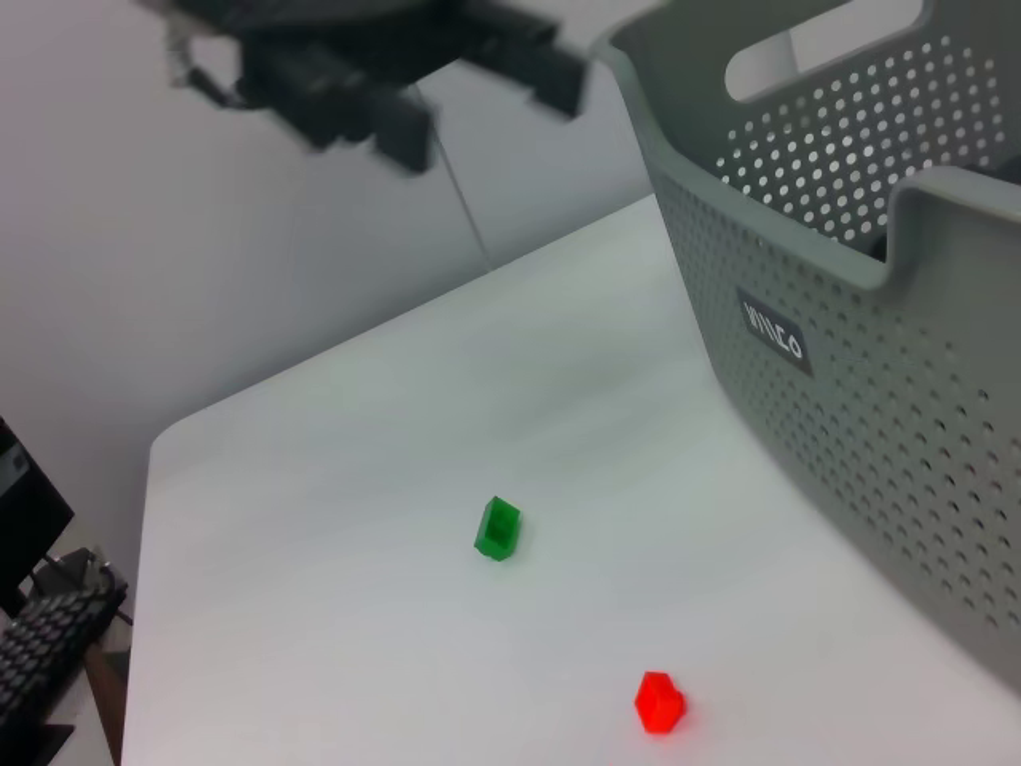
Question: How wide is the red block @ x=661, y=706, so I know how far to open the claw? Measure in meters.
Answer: 0.017 meters

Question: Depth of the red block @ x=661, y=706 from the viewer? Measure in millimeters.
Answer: 359 millimeters

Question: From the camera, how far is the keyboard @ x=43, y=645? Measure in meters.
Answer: 0.951 meters

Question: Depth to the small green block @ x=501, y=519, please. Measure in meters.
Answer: 0.499 meters

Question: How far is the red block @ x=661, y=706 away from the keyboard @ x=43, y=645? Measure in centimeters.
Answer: 79.7 centimeters

